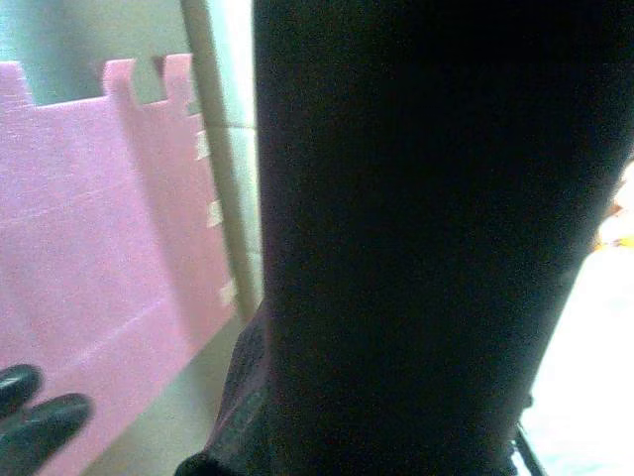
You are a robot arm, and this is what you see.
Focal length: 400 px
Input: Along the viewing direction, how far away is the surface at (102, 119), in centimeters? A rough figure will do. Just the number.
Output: 39
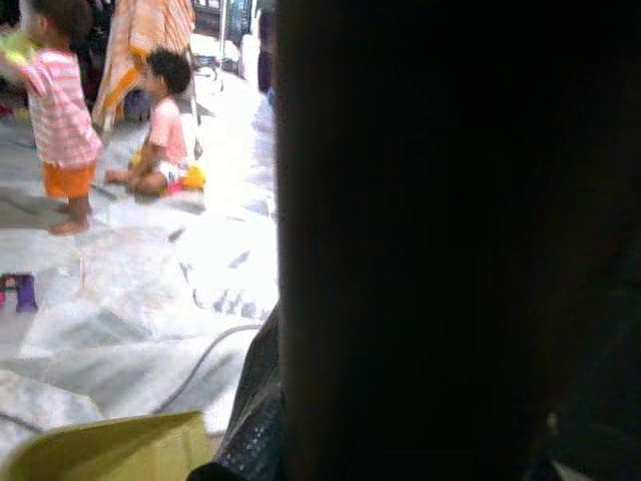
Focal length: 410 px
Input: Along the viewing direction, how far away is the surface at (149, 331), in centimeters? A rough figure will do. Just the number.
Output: 113
